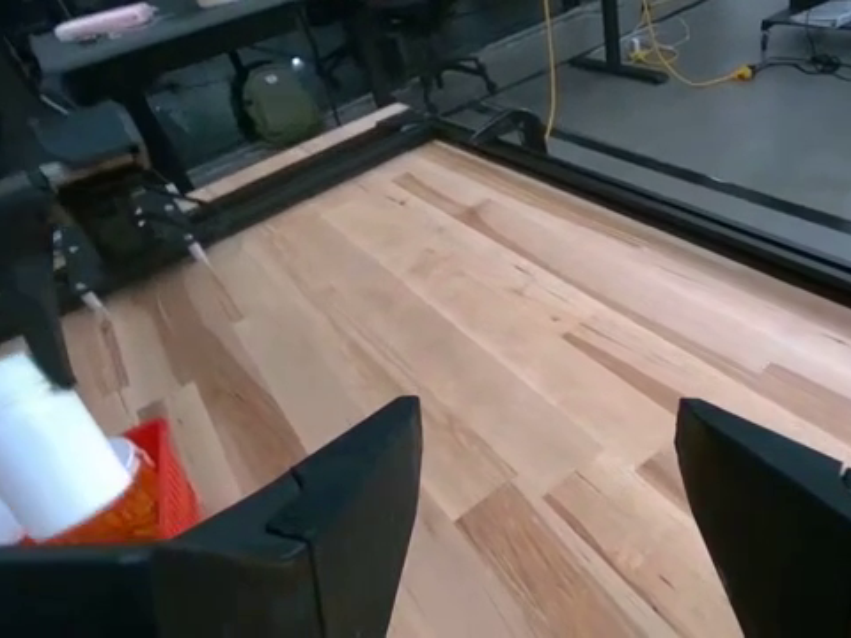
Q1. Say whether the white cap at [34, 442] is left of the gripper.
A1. yes

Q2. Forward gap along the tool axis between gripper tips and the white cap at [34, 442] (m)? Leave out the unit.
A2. 0.095

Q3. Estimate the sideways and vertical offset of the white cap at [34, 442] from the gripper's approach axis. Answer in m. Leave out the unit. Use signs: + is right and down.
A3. (-0.195, 0.067)

